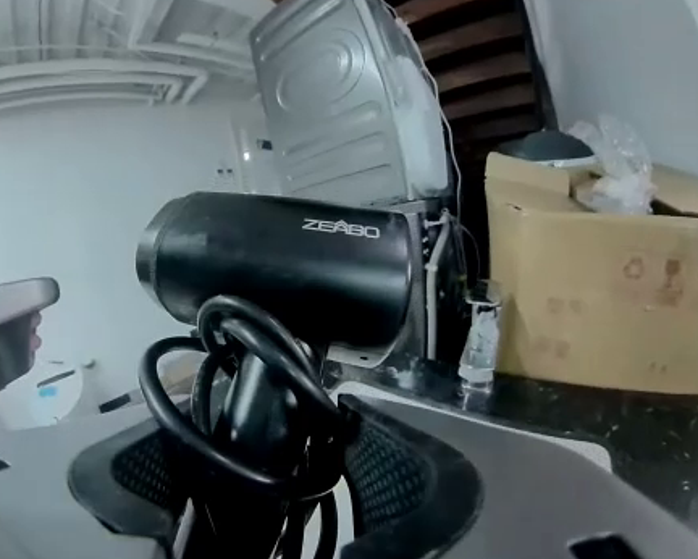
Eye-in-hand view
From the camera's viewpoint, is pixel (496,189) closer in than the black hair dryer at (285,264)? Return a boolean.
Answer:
False
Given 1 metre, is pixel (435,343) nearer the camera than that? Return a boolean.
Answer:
True
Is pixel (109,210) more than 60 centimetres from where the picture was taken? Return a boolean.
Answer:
True
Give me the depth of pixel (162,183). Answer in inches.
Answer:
57.4 inches
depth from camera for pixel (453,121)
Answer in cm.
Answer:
165.7 centimetres
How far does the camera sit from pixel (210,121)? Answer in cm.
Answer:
172.6 centimetres
